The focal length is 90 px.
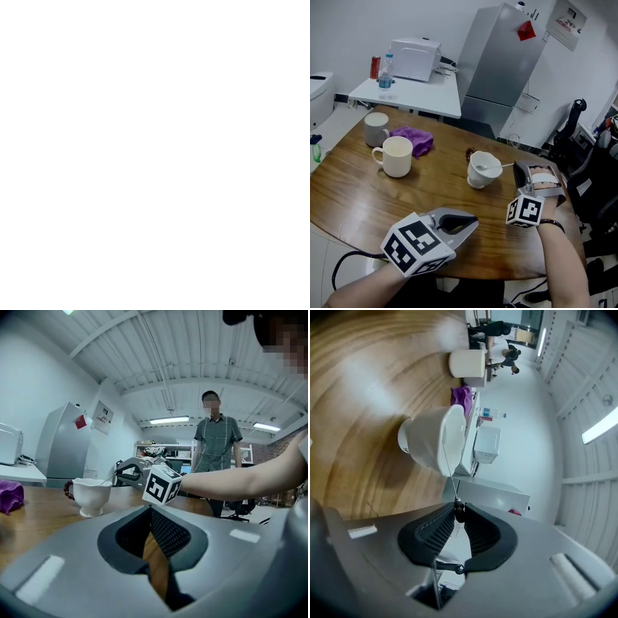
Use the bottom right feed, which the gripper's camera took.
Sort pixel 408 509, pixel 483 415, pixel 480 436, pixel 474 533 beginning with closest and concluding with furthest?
pixel 474 533 → pixel 408 509 → pixel 483 415 → pixel 480 436

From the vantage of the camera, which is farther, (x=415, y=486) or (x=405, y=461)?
(x=415, y=486)

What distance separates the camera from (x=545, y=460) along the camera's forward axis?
56.11 inches

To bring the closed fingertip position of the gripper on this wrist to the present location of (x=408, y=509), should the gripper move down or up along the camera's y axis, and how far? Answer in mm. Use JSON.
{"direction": "down", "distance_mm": 54}

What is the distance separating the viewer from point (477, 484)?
970 millimetres

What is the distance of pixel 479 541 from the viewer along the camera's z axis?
73mm

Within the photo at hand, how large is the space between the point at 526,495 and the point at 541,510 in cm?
96.7

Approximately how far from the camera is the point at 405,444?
12.5 centimetres

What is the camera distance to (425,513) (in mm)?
76

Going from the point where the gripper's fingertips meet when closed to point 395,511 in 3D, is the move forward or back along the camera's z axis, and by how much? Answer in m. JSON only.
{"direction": "forward", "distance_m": 0.029}

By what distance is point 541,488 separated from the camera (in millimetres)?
1347

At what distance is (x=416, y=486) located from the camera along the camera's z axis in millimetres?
194

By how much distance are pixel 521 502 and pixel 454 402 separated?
1.095 m

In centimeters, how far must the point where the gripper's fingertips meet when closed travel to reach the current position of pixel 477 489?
90.2

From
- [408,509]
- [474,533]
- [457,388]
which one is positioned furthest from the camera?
[457,388]

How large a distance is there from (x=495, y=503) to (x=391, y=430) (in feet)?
3.428

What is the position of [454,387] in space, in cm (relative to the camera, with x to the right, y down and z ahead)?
(-3.0, -26.1, 25.2)

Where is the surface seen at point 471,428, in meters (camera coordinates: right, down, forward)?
(0.054, -0.253, 0.615)

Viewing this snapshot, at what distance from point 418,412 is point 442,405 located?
0.328ft

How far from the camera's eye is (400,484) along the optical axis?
143 mm

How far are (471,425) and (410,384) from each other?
0.528 m

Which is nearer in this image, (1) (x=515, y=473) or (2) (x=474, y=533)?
(2) (x=474, y=533)

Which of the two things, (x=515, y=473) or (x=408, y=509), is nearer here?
(x=408, y=509)

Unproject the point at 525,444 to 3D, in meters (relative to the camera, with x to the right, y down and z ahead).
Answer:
(1.168, -0.368, 1.533)

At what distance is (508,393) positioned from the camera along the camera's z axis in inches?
71.54

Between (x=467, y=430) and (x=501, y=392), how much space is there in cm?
224.9

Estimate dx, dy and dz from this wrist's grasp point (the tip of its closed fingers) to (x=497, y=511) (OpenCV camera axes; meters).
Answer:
(0.043, -0.004, -0.027)
